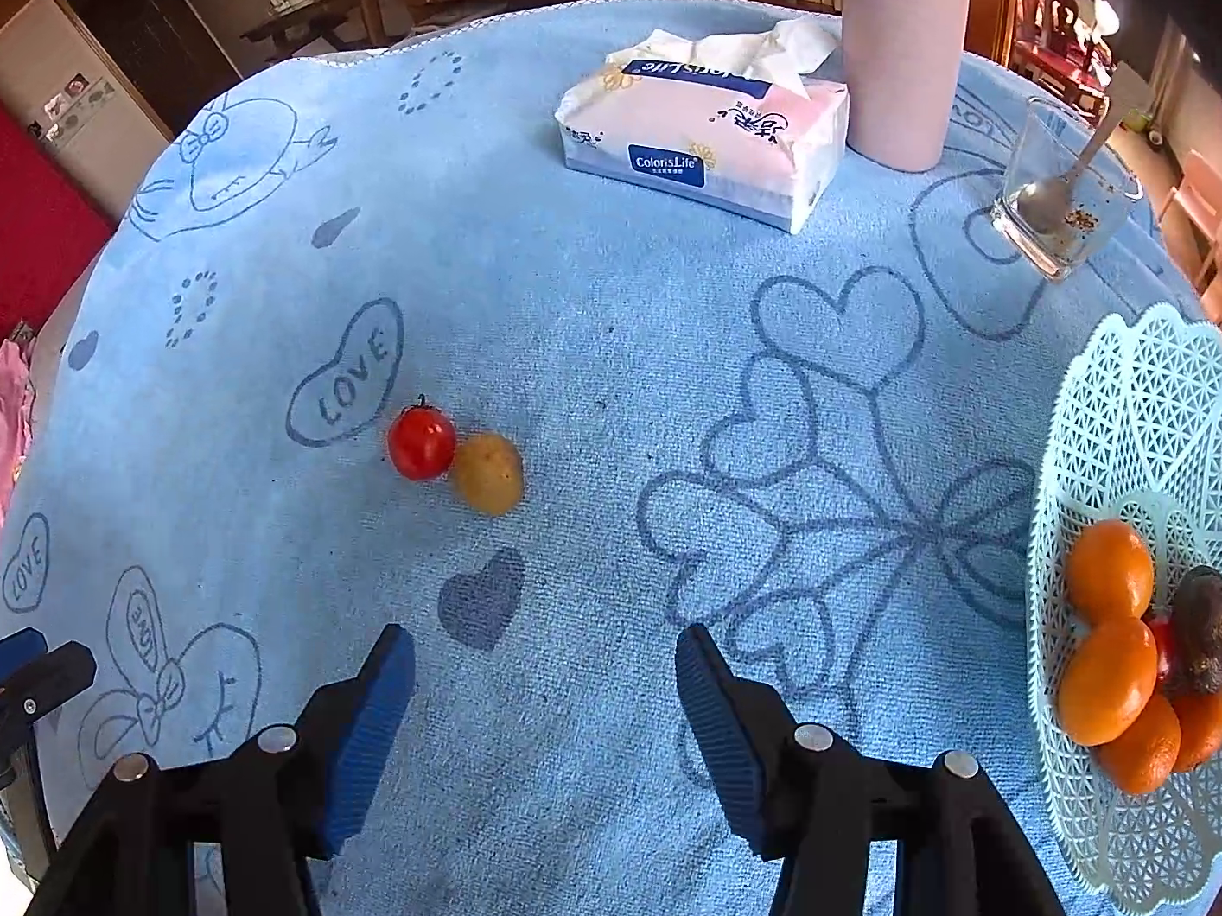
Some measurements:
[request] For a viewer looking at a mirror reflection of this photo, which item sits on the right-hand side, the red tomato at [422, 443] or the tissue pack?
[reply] the red tomato
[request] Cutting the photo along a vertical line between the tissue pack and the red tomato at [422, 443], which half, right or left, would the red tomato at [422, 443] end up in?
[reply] left
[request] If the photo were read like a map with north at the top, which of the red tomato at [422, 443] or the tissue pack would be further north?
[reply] the tissue pack
